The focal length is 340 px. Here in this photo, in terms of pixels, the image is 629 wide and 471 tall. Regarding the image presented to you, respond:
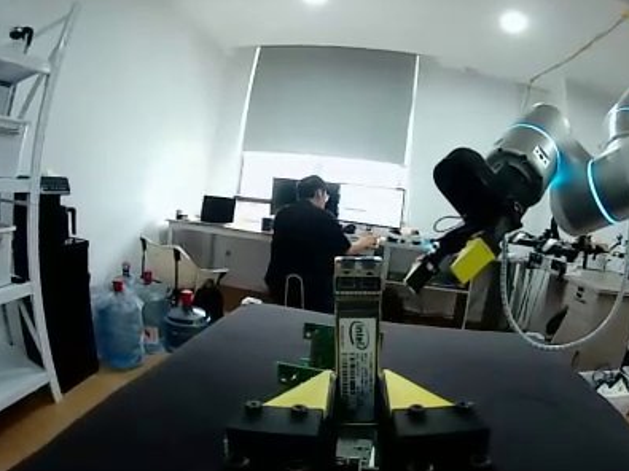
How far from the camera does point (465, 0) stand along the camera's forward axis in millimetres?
1748

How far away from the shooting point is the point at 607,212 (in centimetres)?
31.9

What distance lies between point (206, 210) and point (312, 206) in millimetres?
1161

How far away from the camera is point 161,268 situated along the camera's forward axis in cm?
204.7

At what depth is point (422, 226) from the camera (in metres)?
2.963

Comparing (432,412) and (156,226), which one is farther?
(156,226)

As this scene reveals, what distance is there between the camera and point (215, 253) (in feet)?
11.378

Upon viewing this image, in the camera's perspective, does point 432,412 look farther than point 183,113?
No

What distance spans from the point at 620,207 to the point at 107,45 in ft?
8.399

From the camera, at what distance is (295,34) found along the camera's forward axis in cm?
282.0

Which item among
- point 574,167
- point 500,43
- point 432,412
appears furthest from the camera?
point 500,43

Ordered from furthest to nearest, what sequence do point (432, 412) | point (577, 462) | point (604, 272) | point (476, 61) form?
1. point (476, 61)
2. point (604, 272)
3. point (577, 462)
4. point (432, 412)

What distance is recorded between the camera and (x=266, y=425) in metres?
0.075

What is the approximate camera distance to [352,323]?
0.358ft

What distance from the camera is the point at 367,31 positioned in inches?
101.20

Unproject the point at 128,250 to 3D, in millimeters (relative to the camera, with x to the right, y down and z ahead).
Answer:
(-1427, 101, 2272)

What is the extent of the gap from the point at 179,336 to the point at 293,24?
269.0cm

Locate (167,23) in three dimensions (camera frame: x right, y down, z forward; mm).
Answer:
(-1250, -1720, 2146)

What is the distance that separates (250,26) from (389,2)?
53.19 inches

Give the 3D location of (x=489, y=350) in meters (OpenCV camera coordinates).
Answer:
(0.334, 0.224, 0.556)

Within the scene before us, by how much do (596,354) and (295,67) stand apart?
352.5cm

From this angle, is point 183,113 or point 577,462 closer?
point 577,462

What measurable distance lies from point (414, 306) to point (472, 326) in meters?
0.612
